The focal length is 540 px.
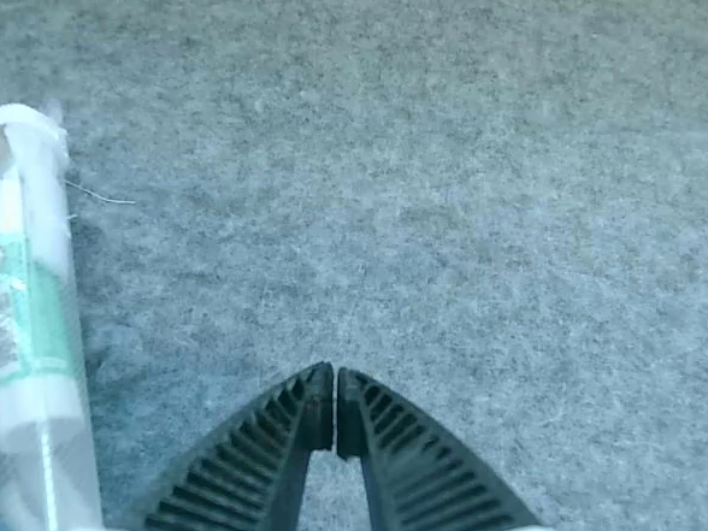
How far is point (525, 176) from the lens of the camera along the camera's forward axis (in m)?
0.22

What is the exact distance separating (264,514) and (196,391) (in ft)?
0.29

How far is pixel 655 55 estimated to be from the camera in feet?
0.87

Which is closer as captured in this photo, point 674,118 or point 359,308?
point 359,308

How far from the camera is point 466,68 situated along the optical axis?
0.811ft

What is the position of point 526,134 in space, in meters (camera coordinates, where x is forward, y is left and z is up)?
(0.231, -0.074, 0.056)

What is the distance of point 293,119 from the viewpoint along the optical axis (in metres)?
0.22

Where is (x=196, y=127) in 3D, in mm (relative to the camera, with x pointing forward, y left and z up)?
(216, 61, 54)

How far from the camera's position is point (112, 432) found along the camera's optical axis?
15.9cm

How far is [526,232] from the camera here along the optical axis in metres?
0.20

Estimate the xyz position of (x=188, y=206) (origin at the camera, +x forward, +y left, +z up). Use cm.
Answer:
(19.8, 5.9, 2.1)

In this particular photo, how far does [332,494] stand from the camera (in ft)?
0.51

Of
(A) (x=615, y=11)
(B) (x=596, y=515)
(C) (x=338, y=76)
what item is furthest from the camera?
(A) (x=615, y=11)

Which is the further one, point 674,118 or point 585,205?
point 674,118

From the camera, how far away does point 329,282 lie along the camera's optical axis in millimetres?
188

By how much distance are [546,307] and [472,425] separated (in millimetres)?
52

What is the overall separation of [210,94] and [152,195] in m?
0.05

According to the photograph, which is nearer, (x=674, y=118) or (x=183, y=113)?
(x=183, y=113)

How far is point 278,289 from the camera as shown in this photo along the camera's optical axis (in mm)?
185

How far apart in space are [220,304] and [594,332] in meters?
0.13

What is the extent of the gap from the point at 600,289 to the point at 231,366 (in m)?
0.13

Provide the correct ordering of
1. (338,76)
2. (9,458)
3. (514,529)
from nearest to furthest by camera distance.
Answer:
1. (514,529)
2. (9,458)
3. (338,76)

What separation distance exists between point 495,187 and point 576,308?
0.06m
